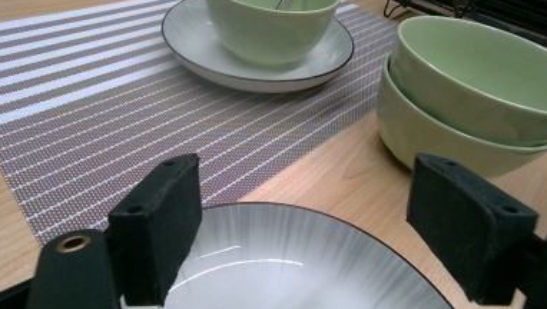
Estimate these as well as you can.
| the surface at (119, 223) depth estimate | 67 mm |
| depth of the plate at pixel (287, 278) | 172 mm |
| distance camera to the surface at (85, 2) | 370 mm |
| camera depth of the surface at (351, 168) | 257 mm |
| the surface at (470, 33) vs the surface at (30, 118) nearer camera | the surface at (30, 118) |
| nearest to cam (the surface at (158, 239)|the surface at (9, 272)) | the surface at (158, 239) |
